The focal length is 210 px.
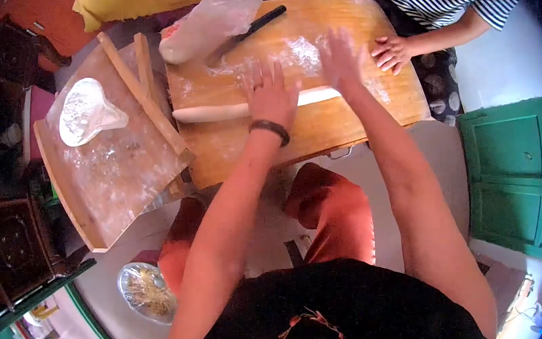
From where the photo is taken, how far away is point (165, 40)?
373 mm

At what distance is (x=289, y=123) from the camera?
0.362m

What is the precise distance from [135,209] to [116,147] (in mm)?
125

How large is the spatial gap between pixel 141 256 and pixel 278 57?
0.780 m

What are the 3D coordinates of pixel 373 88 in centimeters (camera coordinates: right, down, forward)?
(26.9, -21.1, 47.3)

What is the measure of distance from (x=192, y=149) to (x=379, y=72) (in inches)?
20.32

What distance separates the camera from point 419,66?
48.8 cm

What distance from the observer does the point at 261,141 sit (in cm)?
34.2

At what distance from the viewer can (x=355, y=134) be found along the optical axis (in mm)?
494

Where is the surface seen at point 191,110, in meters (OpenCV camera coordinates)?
(-0.164, -0.122, 0.402)

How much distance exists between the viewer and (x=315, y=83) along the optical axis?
0.451 m

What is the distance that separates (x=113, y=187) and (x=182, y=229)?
0.605 feet

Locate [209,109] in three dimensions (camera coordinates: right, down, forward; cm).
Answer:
(-12.6, -12.4, 40.5)

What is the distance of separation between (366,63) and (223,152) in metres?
0.439

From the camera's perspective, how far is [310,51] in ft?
1.485

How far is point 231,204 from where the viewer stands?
0.280 meters

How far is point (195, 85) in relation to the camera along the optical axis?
0.429 metres
